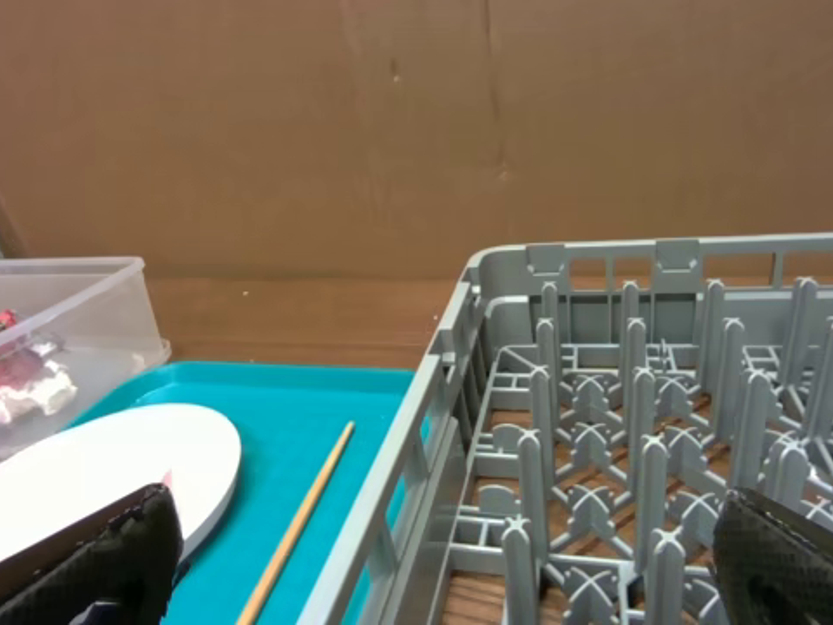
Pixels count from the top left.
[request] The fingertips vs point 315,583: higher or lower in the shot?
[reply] The fingertips are higher in the shot.
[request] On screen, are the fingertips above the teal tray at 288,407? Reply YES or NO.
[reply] NO.
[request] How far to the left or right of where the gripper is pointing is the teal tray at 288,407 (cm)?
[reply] Roughly 12.7cm to the left.
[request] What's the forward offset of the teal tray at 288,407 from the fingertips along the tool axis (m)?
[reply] 0.306m along the approach axis.
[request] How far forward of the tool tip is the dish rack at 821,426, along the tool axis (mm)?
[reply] Roughly 196mm.
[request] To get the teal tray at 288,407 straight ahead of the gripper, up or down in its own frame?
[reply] It's down.
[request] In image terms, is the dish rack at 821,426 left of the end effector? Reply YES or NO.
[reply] NO
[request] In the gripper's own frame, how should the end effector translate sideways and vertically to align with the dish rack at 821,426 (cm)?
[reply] You'd move 21.7cm to the right and 12.4cm down.
